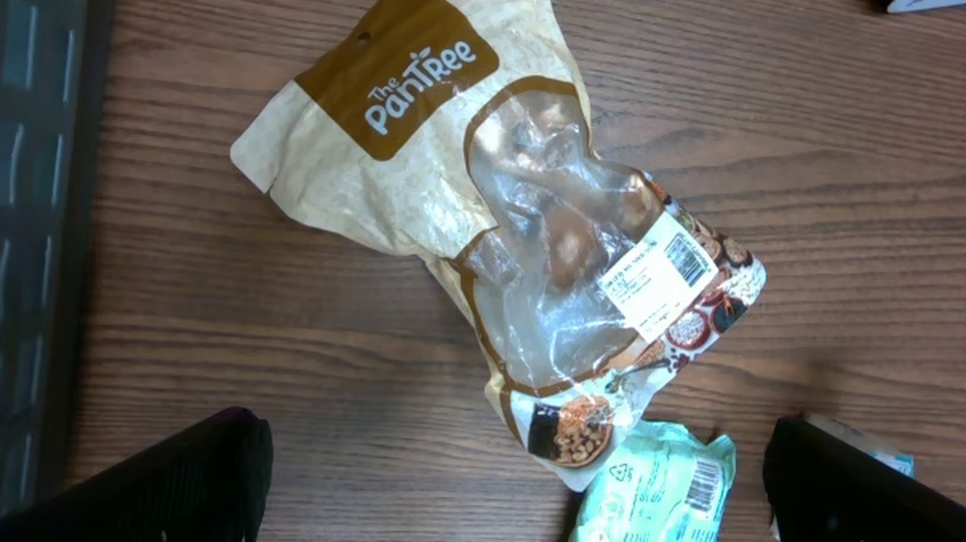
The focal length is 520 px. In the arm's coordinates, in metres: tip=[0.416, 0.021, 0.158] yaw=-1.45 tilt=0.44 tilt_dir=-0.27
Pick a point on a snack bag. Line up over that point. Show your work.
Snack bag: pixel (413, 149)
Going straight down, the gripper lands at: (452, 306)
Error right in the image ≈ -0.019 m
Error up in the image ≈ 0.069 m
Image right, in the arm's axes = (cos(yaw), sin(yaw)) = (cos(-1.45), sin(-1.45)) = (0.121, -0.993)
Image up, in the arm's axes = (-sin(yaw), cos(yaw)) = (0.993, 0.121)
Move = error right * image right + error up * image up = -0.019 * (0.121, -0.993) + 0.069 * (0.993, 0.121) = (0.066, 0.027) m
New position = tip + move = (0.416, 0.021) + (0.066, 0.027) = (0.482, 0.048) m
Length of the move = sqrt(0.066^2 + 0.027^2) = 0.071 m
Lined up already (within 0.02 m)? 0.071 >= 0.02, so no
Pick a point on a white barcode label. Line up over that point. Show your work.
White barcode label: pixel (656, 280)
Going straight down, the gripper lands at: (452, 306)
Error right in the image ≈ 0.089 m
Error up in the image ≈ 0.016 m
Image right, in the arm's axes = (cos(yaw), sin(yaw)) = (cos(-1.45), sin(-1.45)) = (0.121, -0.993)
Image up, in the arm's axes = (-sin(yaw), cos(yaw)) = (0.993, 0.121)
Move = error right * image right + error up * image up = 0.089 * (0.121, -0.993) + 0.016 * (0.993, 0.121) = (0.027, -0.086) m
New position = tip + move = (0.416, 0.021) + (0.027, -0.086) = (0.443, -0.065) m
Length of the move = sqrt(0.027^2 + (-0.086)^2) = 0.090 m
Lined up already (within 0.02 m)? 0.090 >= 0.02, so no
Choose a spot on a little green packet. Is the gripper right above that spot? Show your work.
Little green packet: pixel (656, 494)
Going straight down, the gripper lands at: (452, 306)
Error right in the image ≈ 0.101 m
Error up in the image ≈ -0.093 m
Image right, in the arm's axes = (cos(yaw), sin(yaw)) = (cos(-1.45), sin(-1.45)) = (0.121, -0.993)
Image up, in the arm's axes = (-sin(yaw), cos(yaw)) = (0.993, 0.121)
Move = error right * image right + error up * image up = 0.101 * (0.121, -0.993) + (-0.093) * (0.993, 0.121) = (-0.080, -0.112) m
New position = tip + move = (0.416, 0.021) + (-0.080, -0.112) = (0.336, -0.091) m
Length of the move = sqrt((-0.080)^2 + (-0.112)^2) = 0.138 m
Lined up (within 0.02 m)? 0.138 >= 0.02, so no
